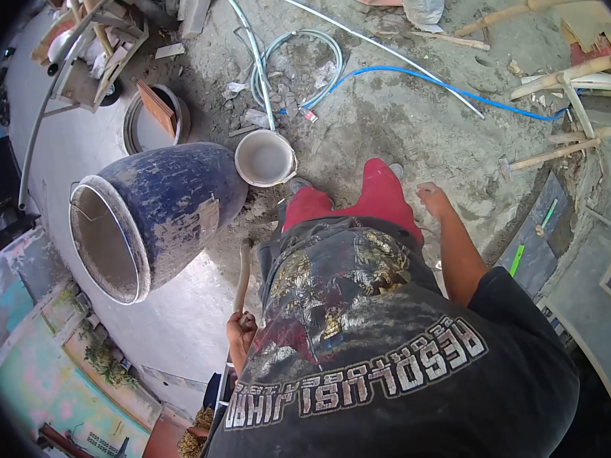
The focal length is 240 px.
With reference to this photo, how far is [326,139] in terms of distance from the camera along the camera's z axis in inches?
46.41

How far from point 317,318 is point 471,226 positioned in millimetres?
1331

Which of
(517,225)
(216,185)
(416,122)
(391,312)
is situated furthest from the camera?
(517,225)

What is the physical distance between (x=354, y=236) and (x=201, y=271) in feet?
5.57

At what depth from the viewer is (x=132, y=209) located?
501 mm

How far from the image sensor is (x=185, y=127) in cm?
118.1

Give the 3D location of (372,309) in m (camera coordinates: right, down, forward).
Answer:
(0.065, 0.081, 0.219)

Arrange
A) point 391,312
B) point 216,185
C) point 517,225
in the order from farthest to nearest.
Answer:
point 517,225, point 216,185, point 391,312

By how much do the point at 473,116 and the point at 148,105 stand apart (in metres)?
1.85

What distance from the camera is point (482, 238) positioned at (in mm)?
1190

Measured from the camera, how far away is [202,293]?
5.995 feet

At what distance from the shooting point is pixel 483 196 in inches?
39.53

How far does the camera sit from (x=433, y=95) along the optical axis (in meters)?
0.97

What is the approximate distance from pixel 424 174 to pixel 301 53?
0.93m

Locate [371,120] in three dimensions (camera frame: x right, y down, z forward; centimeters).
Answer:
(32.8, -55.0, 106.6)

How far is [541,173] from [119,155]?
308.9cm

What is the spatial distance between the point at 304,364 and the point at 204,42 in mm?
1401

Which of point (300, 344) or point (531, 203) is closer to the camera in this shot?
point (300, 344)

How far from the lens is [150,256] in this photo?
1.815 feet

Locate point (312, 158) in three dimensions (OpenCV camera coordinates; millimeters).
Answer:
(33, -380, 1242)

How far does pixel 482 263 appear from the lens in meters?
0.35

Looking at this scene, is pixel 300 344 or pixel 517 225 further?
pixel 517 225
